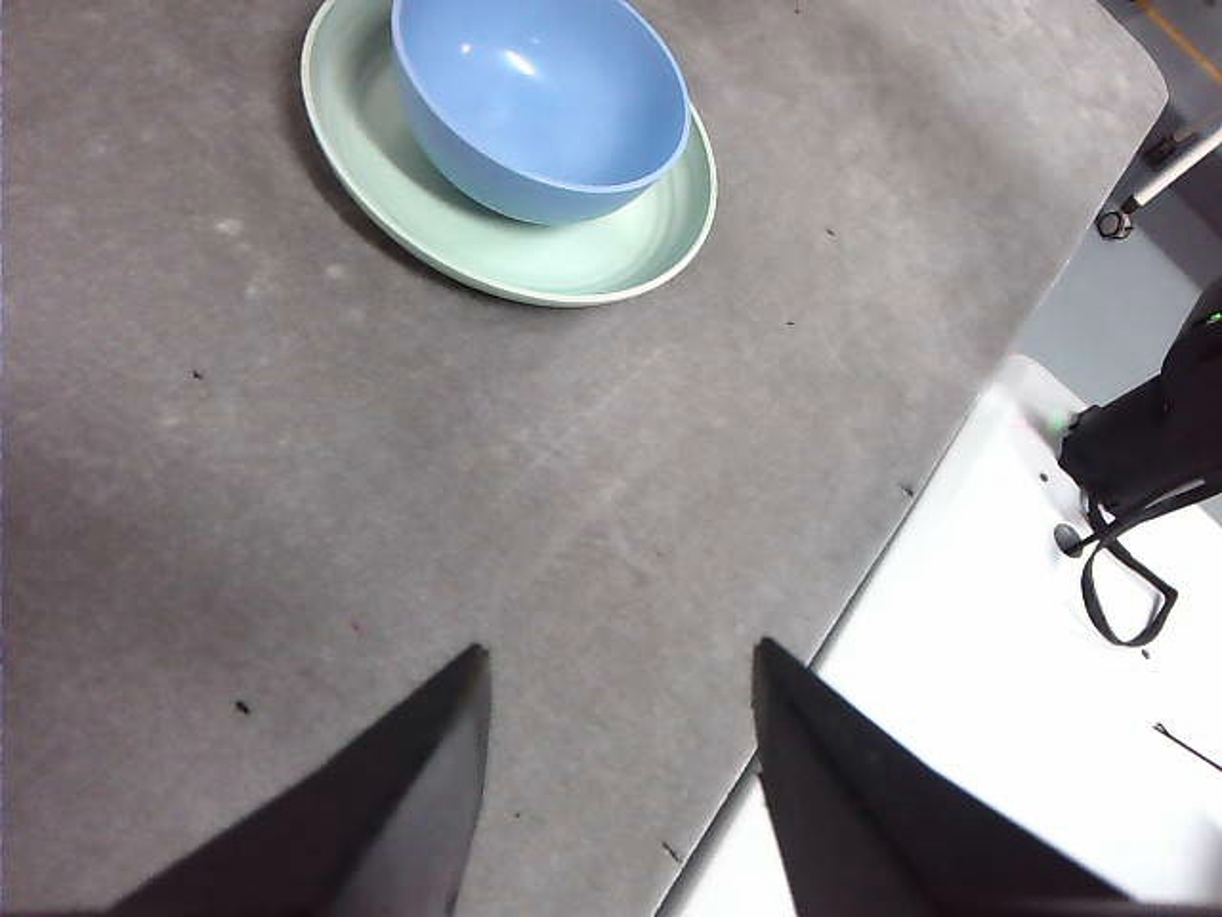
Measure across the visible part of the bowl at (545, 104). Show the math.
Actual span ~ 13.0 cm
Edges: (407, 112), (688, 112)
Span in the image = 688 - 407 = 281 px
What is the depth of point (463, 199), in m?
0.40
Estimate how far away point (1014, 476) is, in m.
0.48
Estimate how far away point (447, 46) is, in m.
0.42
